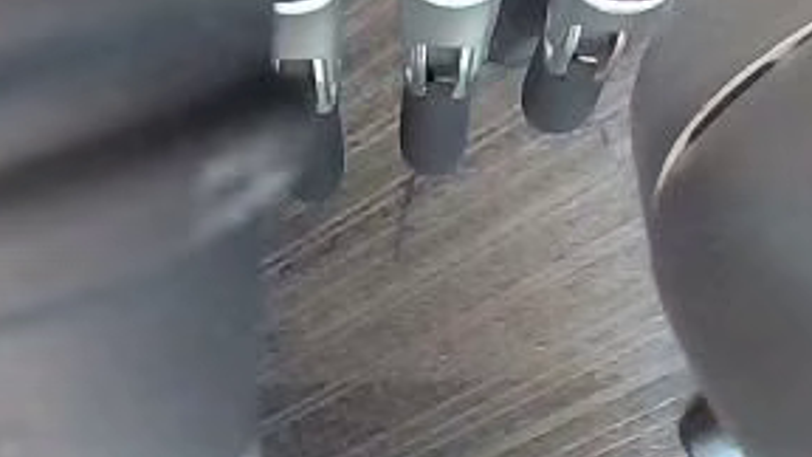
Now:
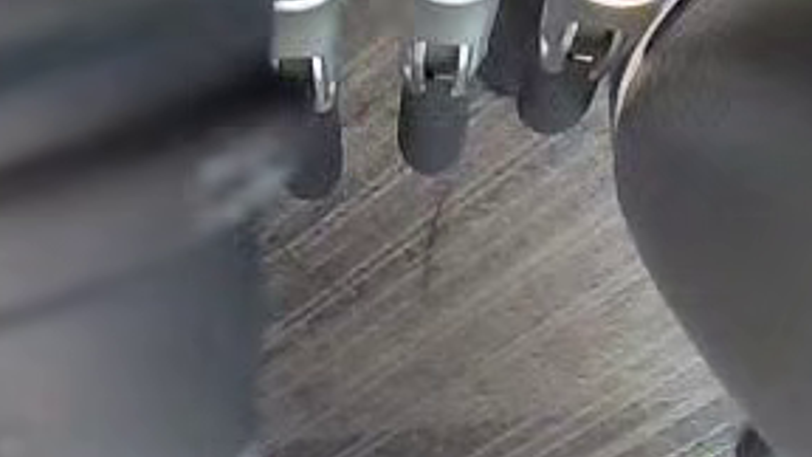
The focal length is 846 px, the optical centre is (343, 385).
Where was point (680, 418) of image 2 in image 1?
[631, 390]
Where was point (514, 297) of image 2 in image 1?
[485, 261]
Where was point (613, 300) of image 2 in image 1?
[578, 273]
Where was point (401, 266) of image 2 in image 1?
[376, 223]
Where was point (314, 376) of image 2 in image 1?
[283, 322]
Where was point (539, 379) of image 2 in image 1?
[502, 342]
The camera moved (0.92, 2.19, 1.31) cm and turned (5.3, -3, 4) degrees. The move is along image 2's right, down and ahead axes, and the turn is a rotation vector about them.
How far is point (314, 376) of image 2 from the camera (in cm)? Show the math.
In image 1: (283, 322)
Lens distortion: small
Without the rotation = (283, 322) rotated by (-5.3, 3, -4) degrees = (326, 403)
Shift in y = 403 − 376 = 27 px
Pixels from centre = 403 − 385 = 18 px
Depth = (focal length × move down − pixels from centre × move ahead) / shift = (846 × 2.19 − 18 × 1.31) / 27 = (1852.74 − 23.58) / 27 = 1829.16 / 27 = 67.7 cm
